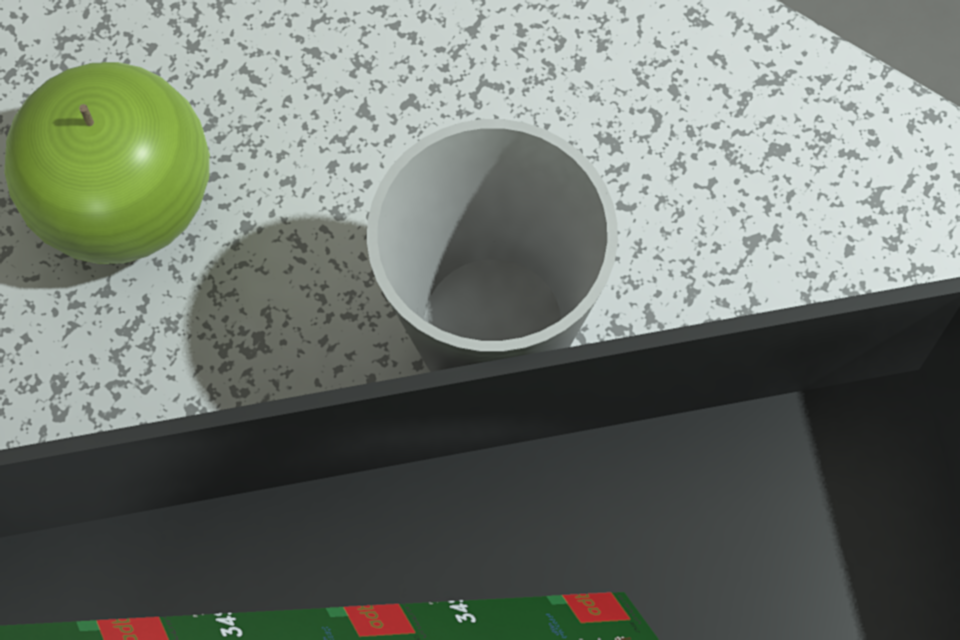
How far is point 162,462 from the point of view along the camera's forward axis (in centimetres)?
57.3

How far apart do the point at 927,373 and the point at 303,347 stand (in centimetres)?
20.0

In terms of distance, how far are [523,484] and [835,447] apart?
0.100 metres

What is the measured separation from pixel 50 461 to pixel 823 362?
0.766 feet

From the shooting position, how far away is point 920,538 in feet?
2.006

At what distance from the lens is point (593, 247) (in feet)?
1.914

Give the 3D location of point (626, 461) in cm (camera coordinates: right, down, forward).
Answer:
(4.6, 4.5, 62.1)

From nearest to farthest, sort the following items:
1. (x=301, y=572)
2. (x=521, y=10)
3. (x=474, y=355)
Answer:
(x=474, y=355) < (x=301, y=572) < (x=521, y=10)

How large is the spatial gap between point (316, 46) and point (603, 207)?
0.509 feet

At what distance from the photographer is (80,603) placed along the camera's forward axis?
60.7cm

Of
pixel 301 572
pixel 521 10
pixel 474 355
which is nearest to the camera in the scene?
pixel 474 355

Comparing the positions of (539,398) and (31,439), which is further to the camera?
(31,439)

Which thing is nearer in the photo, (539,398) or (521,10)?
(539,398)

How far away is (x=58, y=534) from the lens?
2.015ft

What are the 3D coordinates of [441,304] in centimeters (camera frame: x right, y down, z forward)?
(-1.3, -0.5, 63.8)

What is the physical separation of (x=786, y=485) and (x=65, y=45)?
286 mm

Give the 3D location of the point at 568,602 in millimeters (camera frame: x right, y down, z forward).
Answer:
(25, 80, 554)

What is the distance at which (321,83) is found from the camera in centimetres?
67.0

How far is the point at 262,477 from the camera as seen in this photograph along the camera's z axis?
60.6 cm

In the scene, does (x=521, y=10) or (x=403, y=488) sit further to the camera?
(x=521, y=10)

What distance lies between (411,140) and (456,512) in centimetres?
13.1

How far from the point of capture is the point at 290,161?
2.166 ft

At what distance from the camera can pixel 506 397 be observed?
0.576 m
